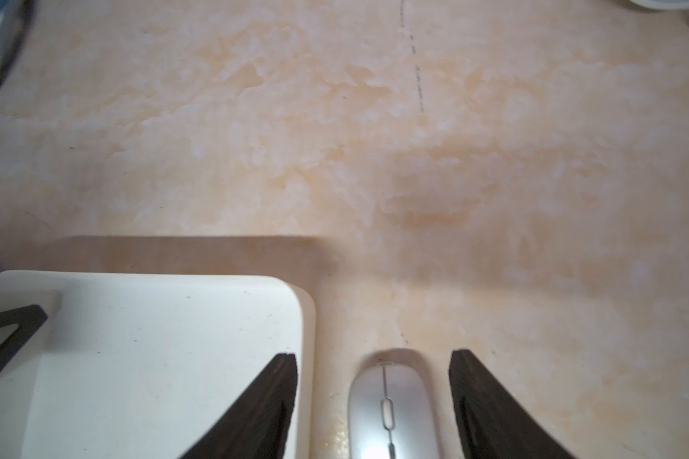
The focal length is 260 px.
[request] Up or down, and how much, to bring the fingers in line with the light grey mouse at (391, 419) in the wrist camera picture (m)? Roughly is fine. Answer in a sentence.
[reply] The light grey mouse at (391, 419) is 0.09 meters down.
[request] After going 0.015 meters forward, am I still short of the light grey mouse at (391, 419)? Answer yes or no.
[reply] Yes
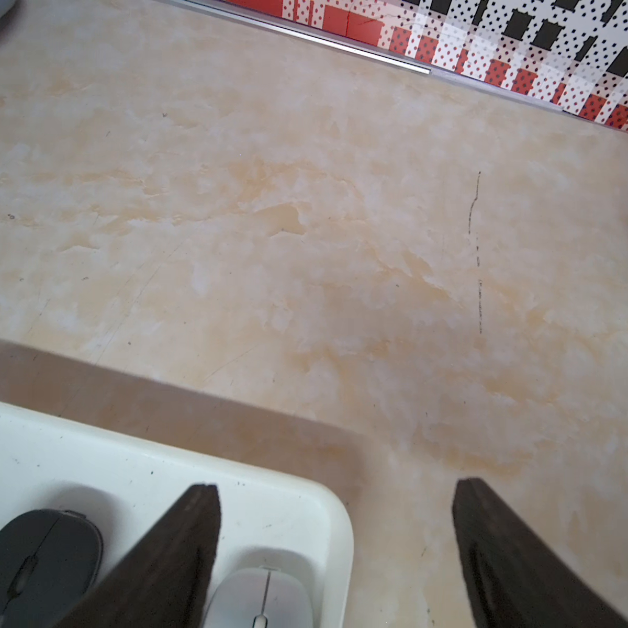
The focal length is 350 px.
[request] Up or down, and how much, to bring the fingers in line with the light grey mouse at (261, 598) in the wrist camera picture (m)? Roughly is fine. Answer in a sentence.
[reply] The light grey mouse at (261, 598) is 0.12 meters down.
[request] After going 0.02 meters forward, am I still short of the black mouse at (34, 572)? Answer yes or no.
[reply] Yes
